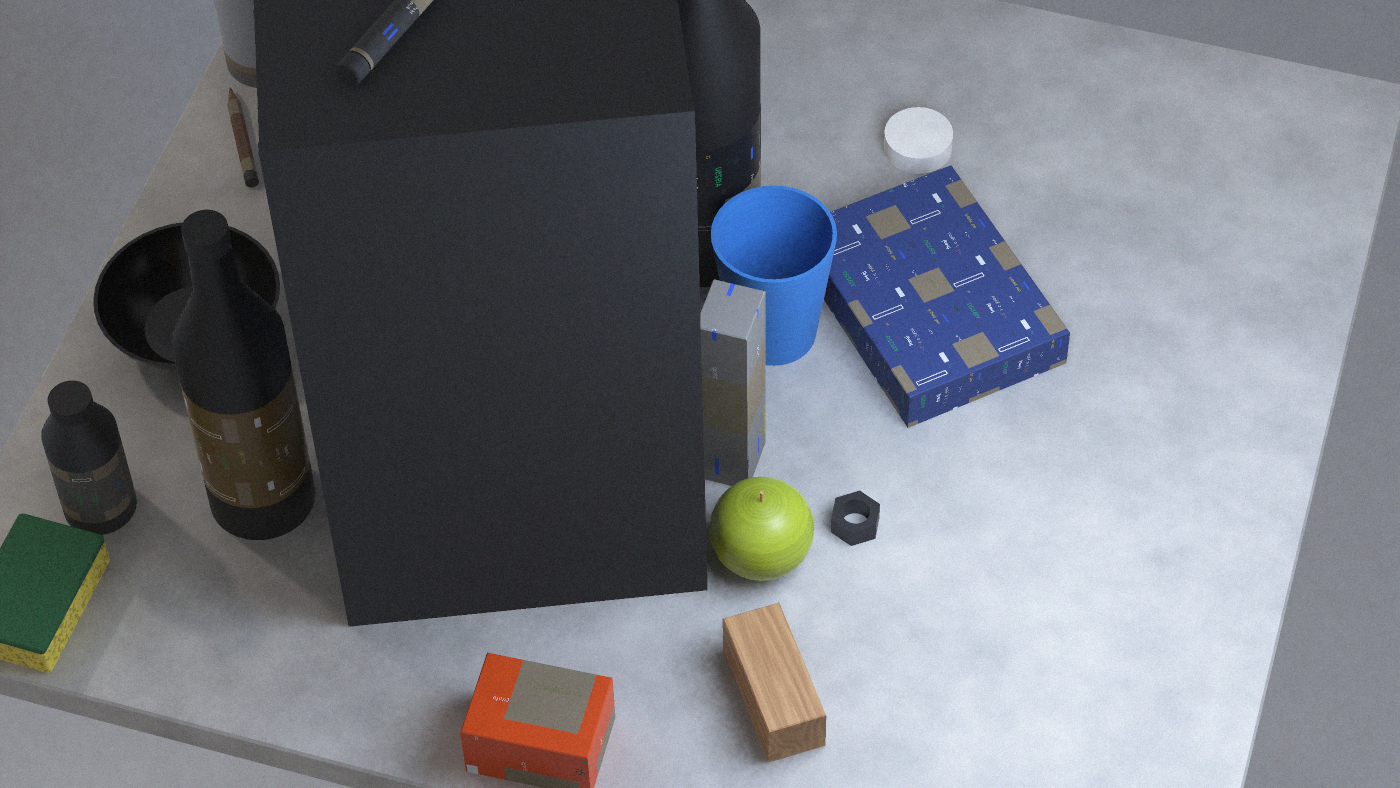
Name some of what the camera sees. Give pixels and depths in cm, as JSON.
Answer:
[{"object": "block", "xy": [774, 682], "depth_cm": 218.0}, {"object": "pencil", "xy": [242, 141], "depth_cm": 252.0}]

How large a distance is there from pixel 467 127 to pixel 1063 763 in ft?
2.089

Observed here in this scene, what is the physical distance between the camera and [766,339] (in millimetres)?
2361

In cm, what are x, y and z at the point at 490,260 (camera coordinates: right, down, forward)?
(-12.7, -8.1, 196.1)

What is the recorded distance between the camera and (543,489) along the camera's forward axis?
215.6 centimetres

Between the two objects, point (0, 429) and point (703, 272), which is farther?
point (0, 429)

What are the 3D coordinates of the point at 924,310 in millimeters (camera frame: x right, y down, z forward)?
(164, -61, 2373)

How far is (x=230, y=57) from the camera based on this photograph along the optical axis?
2.553 meters

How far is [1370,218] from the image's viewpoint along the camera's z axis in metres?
2.467

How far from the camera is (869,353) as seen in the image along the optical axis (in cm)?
237.3

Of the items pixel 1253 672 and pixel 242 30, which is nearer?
pixel 1253 672

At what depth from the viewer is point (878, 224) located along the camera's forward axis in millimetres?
2422

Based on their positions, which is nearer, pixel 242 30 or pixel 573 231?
pixel 573 231

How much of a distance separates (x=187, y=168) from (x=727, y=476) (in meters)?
0.518

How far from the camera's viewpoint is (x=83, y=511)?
228.8 centimetres

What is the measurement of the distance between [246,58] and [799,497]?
0.612 metres

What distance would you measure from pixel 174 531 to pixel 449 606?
0.214 metres

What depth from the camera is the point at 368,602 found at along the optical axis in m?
2.240
